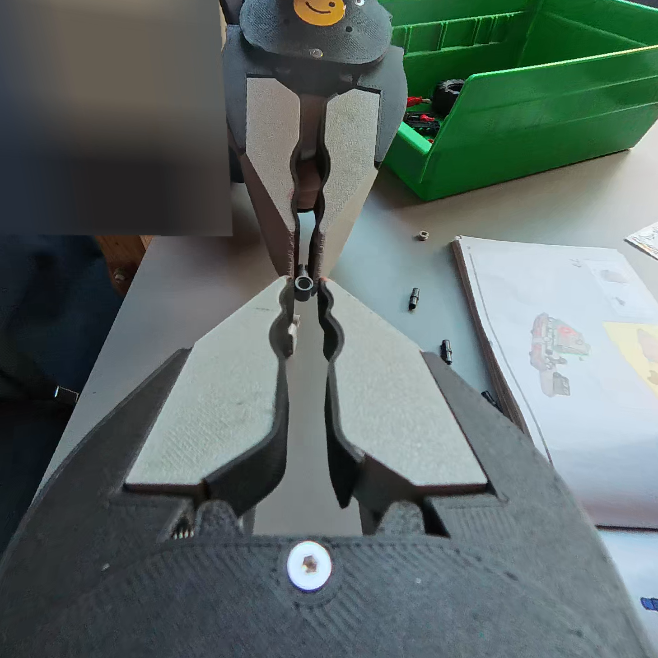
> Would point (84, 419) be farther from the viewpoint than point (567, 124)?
nope
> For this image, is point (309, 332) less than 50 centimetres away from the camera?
yep
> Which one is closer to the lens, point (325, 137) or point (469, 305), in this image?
point (325, 137)
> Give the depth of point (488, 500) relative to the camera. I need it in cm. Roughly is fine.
7
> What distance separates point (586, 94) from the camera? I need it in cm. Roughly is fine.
29
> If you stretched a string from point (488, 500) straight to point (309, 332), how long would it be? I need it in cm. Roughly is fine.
17
